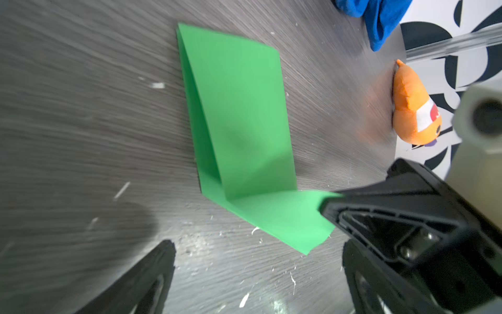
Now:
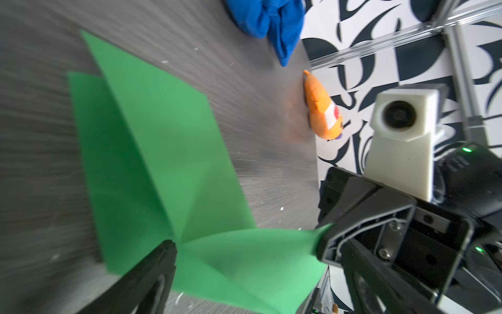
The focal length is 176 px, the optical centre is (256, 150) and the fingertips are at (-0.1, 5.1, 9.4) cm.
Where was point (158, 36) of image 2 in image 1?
[271, 10]
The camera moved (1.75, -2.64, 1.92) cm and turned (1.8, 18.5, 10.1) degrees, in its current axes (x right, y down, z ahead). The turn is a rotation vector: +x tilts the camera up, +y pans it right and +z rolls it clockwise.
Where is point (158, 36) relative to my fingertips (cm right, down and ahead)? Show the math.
In image 1: (271, 10)
Lens distortion: small, but non-square pixels can throw off triangulation
Depth: about 13.5 cm
Right of the camera: about -7.6 cm
Down from the camera: about -8.2 cm
From the fingertips = (right, down, depth) - fingertips = (-7.6, -8.2, 13.5) - (-0.1, 5.1, 9.4) = (-7.5, -13.3, 4.1) cm
Is that point where the fingertips would close? no
